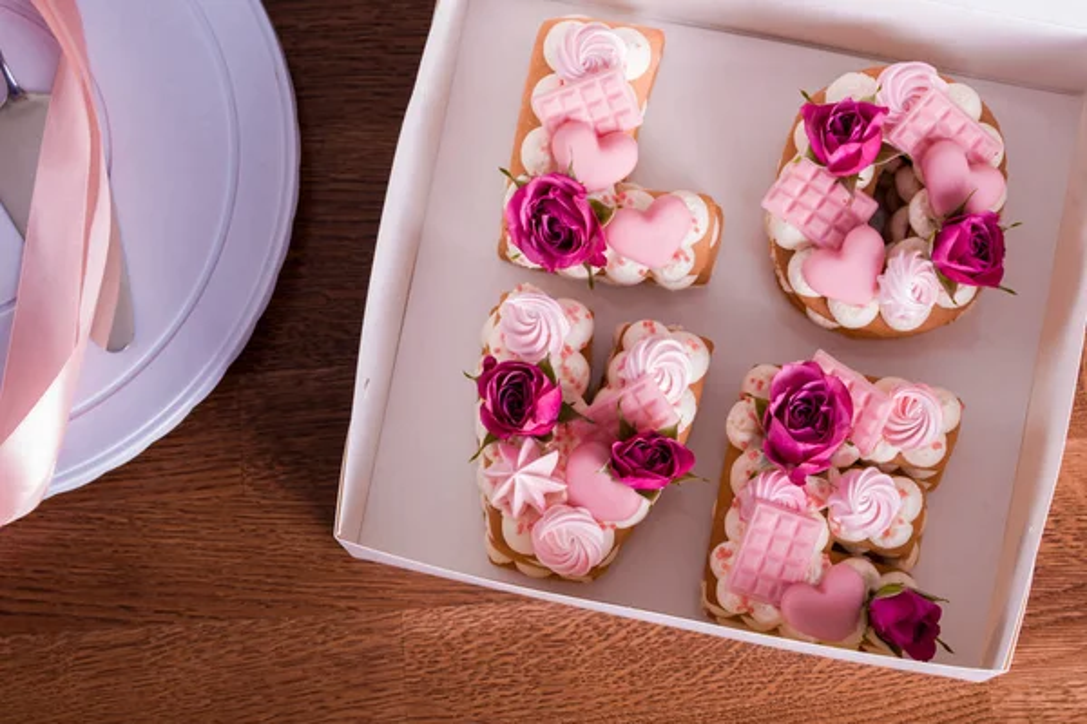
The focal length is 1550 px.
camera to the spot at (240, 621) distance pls 56.2 cm
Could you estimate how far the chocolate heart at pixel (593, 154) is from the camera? 56.0 cm
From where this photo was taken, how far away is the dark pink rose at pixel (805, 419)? 53.1 cm
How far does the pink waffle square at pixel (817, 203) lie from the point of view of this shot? 55.9 cm
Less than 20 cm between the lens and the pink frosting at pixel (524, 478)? No
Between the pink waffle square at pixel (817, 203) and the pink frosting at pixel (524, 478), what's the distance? 14.5 cm
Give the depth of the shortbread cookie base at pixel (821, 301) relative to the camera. 56.3 cm
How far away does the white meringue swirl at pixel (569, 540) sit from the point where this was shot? 54.0 cm
